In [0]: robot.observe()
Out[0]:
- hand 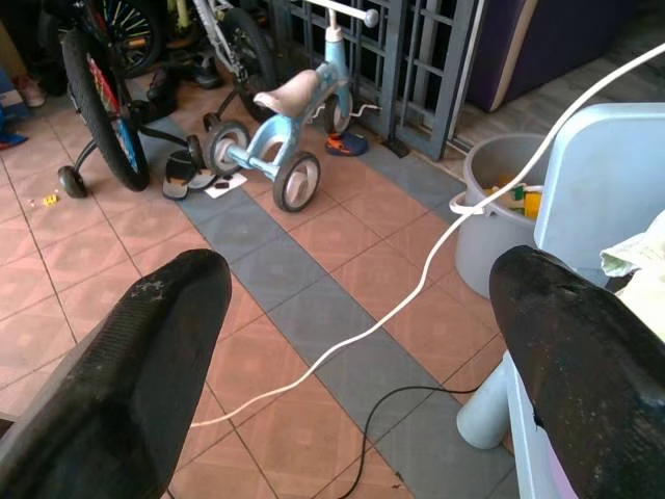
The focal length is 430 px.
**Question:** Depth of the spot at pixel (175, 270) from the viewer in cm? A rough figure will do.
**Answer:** About 8 centimetres

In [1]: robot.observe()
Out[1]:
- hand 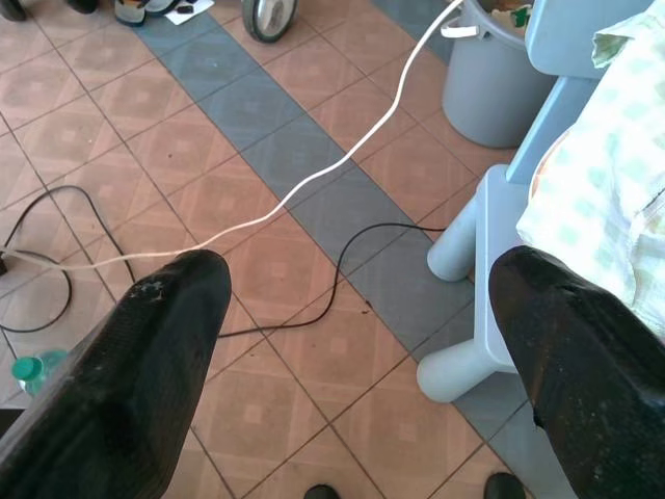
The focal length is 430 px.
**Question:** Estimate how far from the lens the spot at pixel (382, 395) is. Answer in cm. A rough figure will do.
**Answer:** About 78 centimetres

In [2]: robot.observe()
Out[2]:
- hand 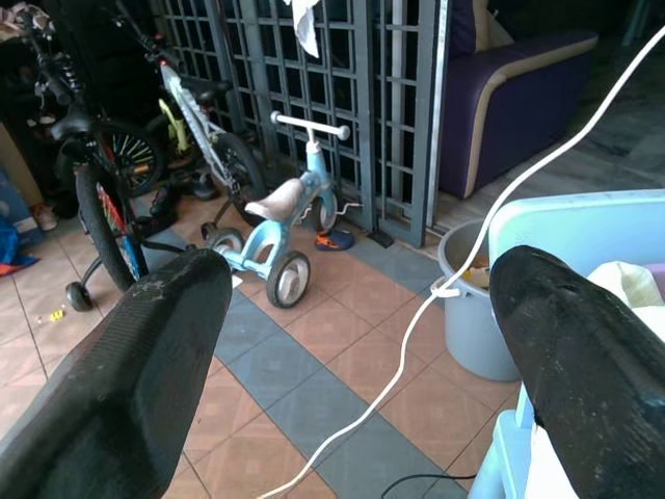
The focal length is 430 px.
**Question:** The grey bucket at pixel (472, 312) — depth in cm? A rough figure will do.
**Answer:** About 92 centimetres

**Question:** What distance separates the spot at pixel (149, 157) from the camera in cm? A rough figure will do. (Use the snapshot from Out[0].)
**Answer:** About 137 centimetres

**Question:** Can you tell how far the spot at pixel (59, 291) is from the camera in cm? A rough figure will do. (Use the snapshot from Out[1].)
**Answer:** About 84 centimetres

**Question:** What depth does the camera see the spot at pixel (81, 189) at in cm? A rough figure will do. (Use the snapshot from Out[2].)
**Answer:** About 115 centimetres

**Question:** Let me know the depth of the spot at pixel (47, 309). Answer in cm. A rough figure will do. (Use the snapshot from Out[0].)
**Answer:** About 100 centimetres

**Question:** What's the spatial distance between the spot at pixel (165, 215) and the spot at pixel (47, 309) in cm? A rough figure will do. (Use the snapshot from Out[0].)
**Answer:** About 37 centimetres

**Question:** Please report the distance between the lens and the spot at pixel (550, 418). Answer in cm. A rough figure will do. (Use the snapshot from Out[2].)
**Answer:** About 8 centimetres

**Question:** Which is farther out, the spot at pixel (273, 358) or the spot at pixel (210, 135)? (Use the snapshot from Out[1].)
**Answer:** The spot at pixel (210, 135)

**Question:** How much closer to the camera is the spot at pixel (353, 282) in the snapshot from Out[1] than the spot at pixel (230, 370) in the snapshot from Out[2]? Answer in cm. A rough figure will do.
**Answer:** 24 centimetres

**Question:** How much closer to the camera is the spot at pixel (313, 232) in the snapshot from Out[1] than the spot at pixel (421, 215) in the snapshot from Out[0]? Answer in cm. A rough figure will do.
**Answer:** 30 centimetres

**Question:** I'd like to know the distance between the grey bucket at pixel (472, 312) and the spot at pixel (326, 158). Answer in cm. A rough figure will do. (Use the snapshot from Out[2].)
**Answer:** About 89 centimetres

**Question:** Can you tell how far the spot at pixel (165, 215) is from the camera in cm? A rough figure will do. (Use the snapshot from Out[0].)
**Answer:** About 120 centimetres

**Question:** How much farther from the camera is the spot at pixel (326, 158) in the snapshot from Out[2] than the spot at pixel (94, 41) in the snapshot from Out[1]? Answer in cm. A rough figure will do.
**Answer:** 51 centimetres

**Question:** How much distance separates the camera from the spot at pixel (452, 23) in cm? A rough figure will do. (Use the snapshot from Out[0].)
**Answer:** About 110 centimetres

